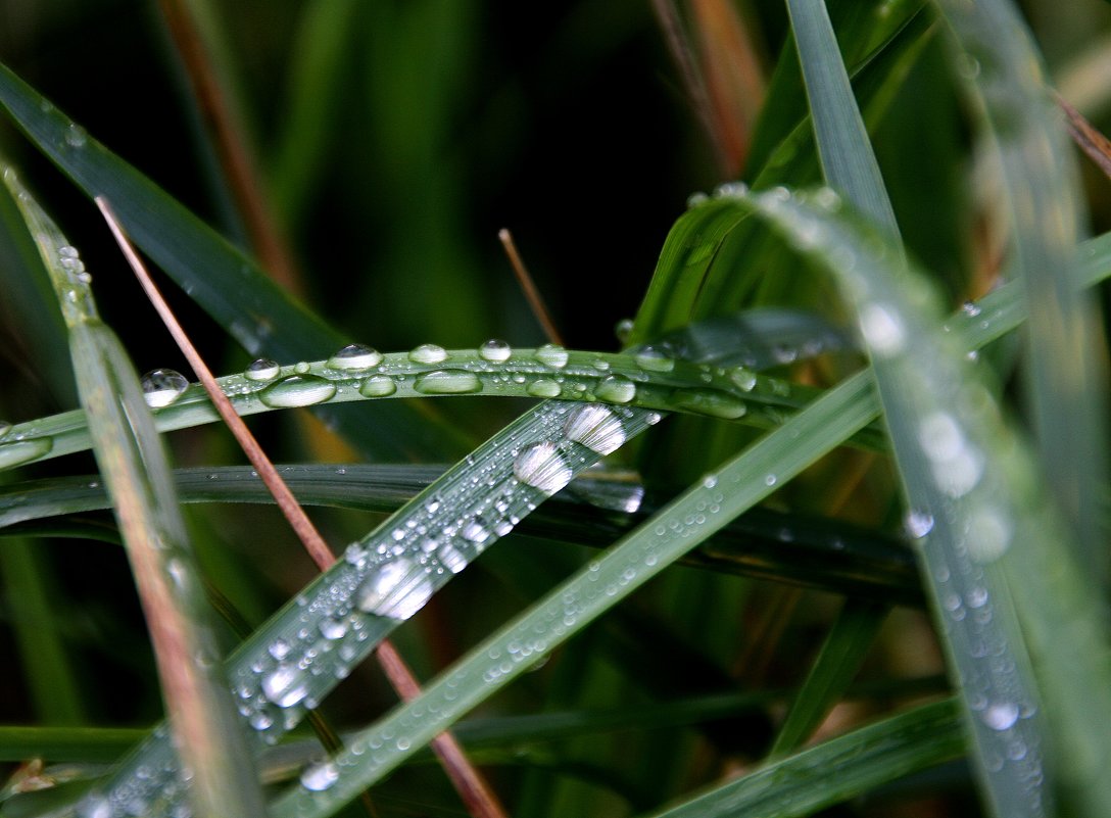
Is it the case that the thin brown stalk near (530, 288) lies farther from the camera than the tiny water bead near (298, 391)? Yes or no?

yes

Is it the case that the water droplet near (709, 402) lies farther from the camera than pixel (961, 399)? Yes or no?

yes

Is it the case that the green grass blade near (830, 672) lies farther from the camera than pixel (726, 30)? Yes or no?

no

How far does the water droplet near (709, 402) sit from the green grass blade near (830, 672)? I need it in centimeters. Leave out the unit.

2

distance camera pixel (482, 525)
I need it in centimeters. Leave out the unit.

7

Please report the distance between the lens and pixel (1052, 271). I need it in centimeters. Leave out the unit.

6

